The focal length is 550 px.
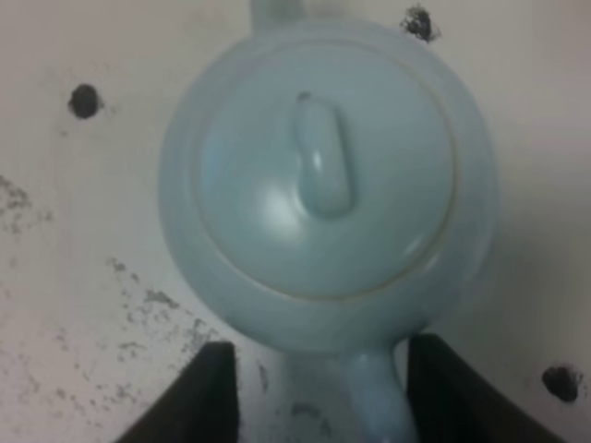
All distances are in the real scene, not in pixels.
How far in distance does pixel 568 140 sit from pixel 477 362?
0.073 meters

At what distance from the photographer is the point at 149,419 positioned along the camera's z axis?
0.086 meters

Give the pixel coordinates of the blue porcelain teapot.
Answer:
(322, 174)

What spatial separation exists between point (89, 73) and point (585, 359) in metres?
0.175

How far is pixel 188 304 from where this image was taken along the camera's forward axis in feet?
0.556

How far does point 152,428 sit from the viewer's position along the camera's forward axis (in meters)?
0.084

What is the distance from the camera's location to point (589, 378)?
163mm

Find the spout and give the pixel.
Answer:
(273, 12)

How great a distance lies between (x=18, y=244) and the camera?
6.86 inches

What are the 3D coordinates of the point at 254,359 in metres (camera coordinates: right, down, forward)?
(-0.012, 0.040, 0.168)

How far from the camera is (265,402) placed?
166mm

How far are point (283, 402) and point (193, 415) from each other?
0.082 meters

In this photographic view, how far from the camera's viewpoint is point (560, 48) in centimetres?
17.7

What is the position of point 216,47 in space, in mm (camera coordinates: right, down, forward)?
(-25, -57, 178)

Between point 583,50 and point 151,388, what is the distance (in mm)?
169

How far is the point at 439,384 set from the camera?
97 millimetres
